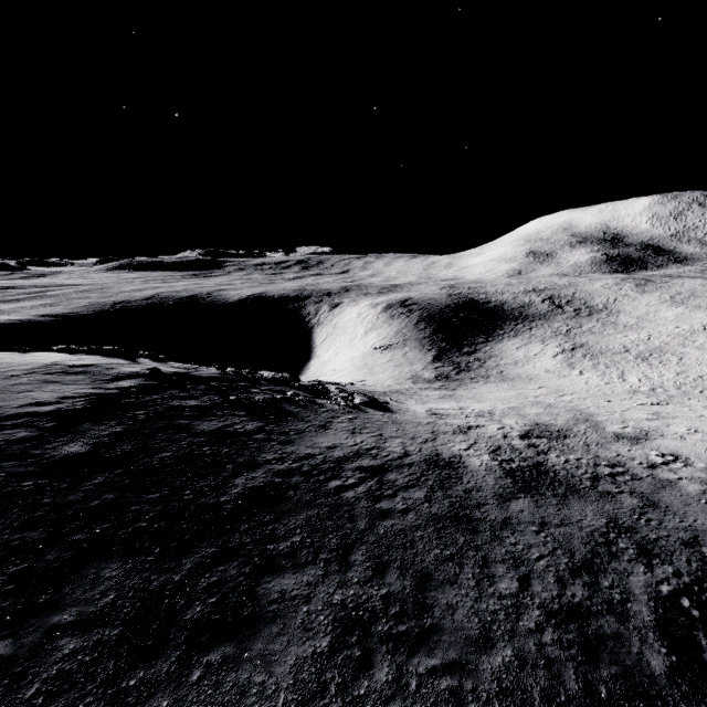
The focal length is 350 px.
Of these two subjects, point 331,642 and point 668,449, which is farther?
point 668,449

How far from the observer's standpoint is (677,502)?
14766 millimetres

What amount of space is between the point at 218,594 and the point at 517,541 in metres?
9.13

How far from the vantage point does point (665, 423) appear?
2425 centimetres

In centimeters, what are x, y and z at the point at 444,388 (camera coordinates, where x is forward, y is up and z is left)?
(4459, -439, -1150)

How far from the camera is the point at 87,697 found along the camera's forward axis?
19.7 ft

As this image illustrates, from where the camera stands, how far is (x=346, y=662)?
7227mm

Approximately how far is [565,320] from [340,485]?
73.6 meters

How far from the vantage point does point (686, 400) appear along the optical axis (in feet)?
109

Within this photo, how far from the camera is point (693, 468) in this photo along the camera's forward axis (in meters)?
17.5

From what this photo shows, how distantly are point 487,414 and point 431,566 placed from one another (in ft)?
60.6

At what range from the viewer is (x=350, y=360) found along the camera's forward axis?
68.8m

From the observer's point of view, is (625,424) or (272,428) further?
(625,424)

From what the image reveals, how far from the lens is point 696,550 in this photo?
473 inches

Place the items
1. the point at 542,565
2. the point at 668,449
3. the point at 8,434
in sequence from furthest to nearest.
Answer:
1. the point at 668,449
2. the point at 8,434
3. the point at 542,565

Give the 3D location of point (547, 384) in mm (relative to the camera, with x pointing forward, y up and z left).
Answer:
(45938, -4091, -25194)

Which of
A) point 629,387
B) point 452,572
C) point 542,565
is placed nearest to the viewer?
point 452,572

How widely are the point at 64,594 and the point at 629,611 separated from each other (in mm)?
13829

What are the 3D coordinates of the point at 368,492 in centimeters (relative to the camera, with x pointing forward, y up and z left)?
(1282, -503, -54)

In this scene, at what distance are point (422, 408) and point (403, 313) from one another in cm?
5266

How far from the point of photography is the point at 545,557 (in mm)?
11016

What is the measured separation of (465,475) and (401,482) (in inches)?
129

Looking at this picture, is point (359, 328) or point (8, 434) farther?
point (359, 328)
